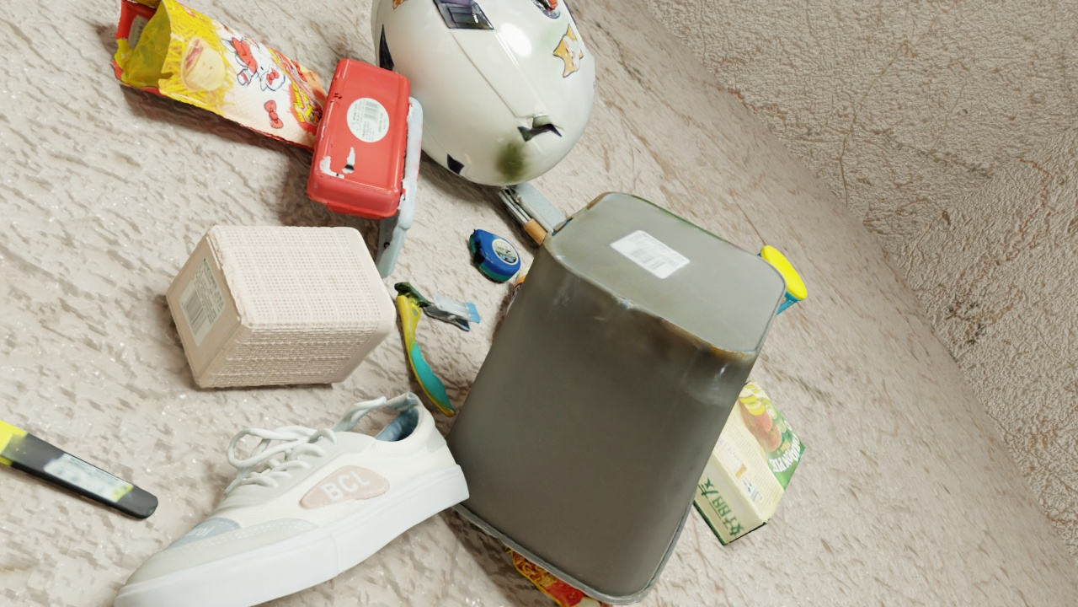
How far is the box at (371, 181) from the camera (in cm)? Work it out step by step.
Edges: (409, 85), (377, 270)
Real size ≈ 17.2 cm
Size in the image = √((409 - 377)² + (270 - 85)²) = 188 px
Focal length ≈ 770 px
Distance from the camera = focal length × real size / size in the image = 770 × 17.2 / 188 = 70.4 cm
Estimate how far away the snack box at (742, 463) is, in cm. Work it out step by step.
Edges: (778, 410), (717, 537)
Real size ≈ 16.8 cm
Size in the image = √((778 - 717)² + (537 - 410)²) = 141 px
Distance from the camera = focal length × real size / size in the image = 770 × 16.8 / 141 = 91.7 cm
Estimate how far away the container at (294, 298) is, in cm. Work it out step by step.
Edges: (167, 303), (394, 305)
Real size ≈ 15.3 cm
Size in the image = √((394 - 167)² + (305 - 303)²) = 227 px
Distance from the camera = focal length × real size / size in the image = 770 × 15.3 / 227 = 51.9 cm
